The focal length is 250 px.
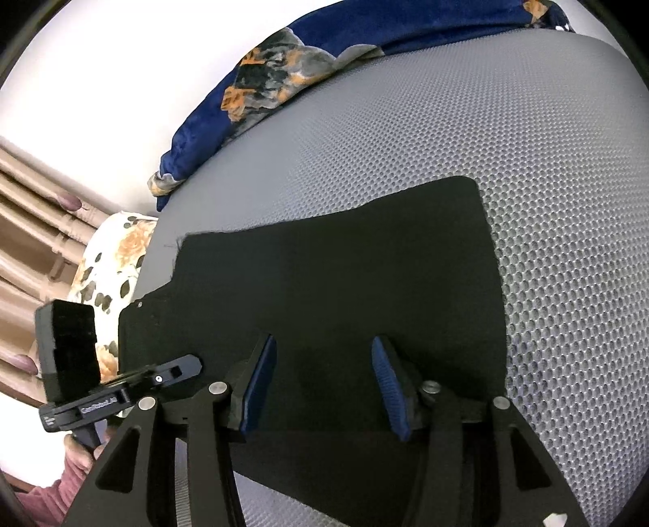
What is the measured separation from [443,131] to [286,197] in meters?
0.161

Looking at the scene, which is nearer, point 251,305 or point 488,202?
point 488,202

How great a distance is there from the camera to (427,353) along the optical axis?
0.117 m

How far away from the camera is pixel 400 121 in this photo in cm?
19.0

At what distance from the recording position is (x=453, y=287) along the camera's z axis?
119mm

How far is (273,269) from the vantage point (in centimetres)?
19.7

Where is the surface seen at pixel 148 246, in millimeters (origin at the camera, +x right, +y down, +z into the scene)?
(-484, -81, 573)

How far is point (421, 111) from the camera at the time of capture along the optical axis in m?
0.181

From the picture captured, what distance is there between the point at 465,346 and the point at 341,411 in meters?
0.075

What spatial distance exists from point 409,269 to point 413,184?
0.224 ft

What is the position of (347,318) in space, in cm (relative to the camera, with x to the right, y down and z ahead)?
(1.5, 2.5, 14.6)

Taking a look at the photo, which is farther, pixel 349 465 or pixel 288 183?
pixel 288 183

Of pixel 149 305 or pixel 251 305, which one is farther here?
pixel 149 305

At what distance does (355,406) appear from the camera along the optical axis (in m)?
0.123

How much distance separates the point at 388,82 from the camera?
226 mm

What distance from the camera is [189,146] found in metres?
0.427

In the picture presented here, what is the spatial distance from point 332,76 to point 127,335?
21.44 inches

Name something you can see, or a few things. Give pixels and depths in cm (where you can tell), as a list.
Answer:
- blue patterned blanket (284, 73): 29.5 cm
- floral pillow (110, 264): 55.8 cm
- curtain (33, 211)
- pants (345, 264): 16.2 cm
